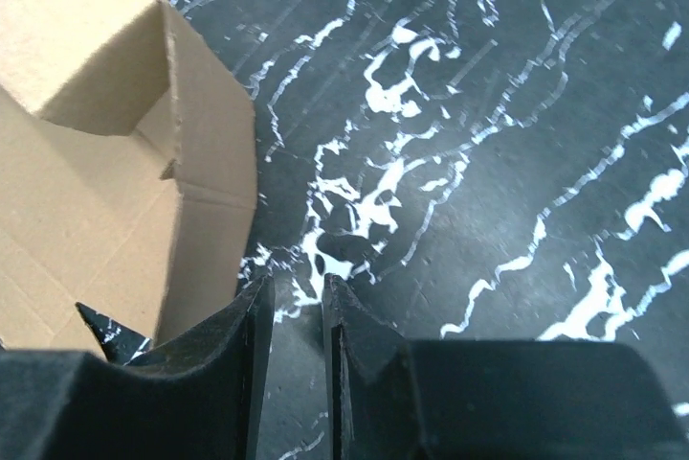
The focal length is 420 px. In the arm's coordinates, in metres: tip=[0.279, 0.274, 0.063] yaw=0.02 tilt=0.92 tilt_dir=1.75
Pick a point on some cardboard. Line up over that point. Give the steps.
Cardboard: pixel (53, 225)
Where the gripper would land: (320, 274)
Gap right in the image ≈ -0.145 m
Gap up in the image ≈ 0.025 m
Image right, in the arm's axes = (cos(yaw), sin(yaw)) = (cos(0.02), sin(0.02)) = (1.000, 0.020)
Image up, in the arm's axes = (-sin(yaw), cos(yaw)) = (-0.020, 1.000)
Move = gap right × image right + gap up × image up = -0.145 × (1.000, 0.020) + 0.025 × (-0.020, 1.000) = (-0.145, 0.022) m
Target = tip + move = (0.279, 0.274) + (-0.145, 0.022) = (0.134, 0.296) m
Distance to move = √((-0.145)² + 0.022²) = 0.147 m
Lined up before moving (within 0.02 m)? 0.147 ≥ 0.02, so no
